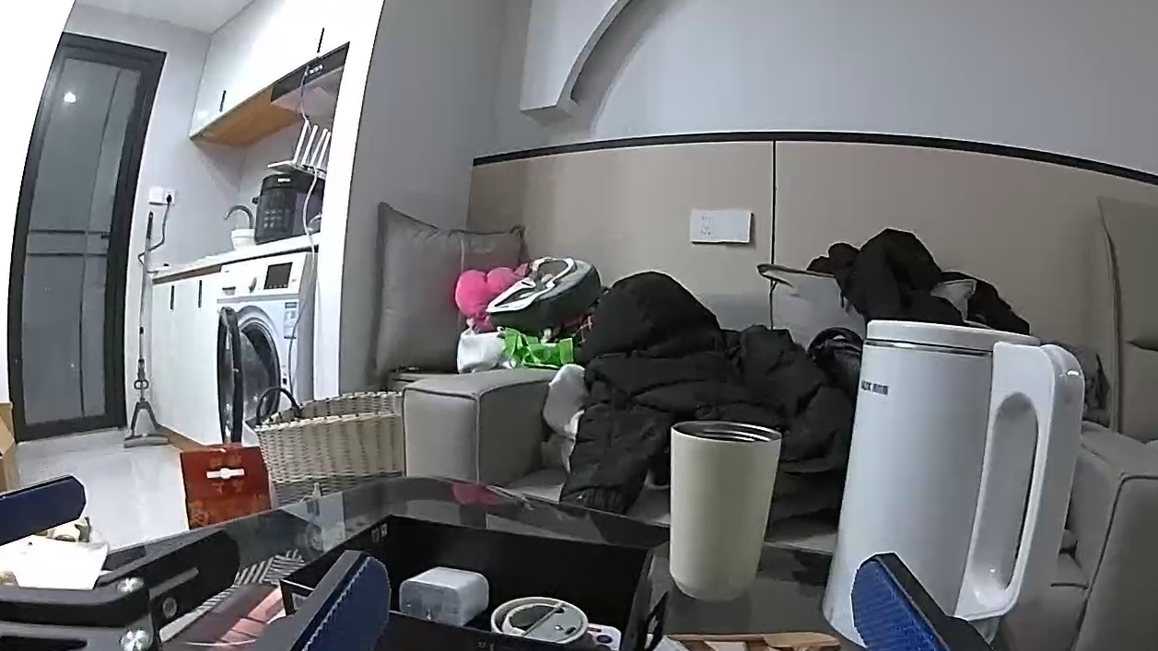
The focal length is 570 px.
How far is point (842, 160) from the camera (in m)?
1.321
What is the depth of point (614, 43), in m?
1.586
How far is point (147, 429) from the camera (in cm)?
219.4
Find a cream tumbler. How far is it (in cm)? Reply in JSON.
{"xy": [725, 463], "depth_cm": 38.6}
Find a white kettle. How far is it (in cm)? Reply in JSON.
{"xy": [965, 434], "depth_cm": 29.8}
